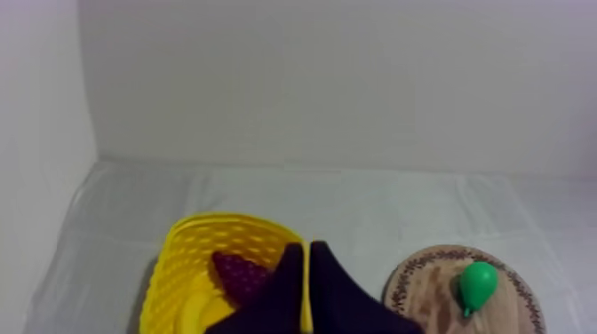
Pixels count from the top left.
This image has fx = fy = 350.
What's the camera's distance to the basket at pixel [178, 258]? 47 cm
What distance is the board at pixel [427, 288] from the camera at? 55 cm
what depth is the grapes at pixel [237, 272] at 50 cm
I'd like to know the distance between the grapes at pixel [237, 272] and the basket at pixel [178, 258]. 9 cm
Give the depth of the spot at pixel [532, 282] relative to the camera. 54 cm
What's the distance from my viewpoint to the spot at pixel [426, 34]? 64 cm
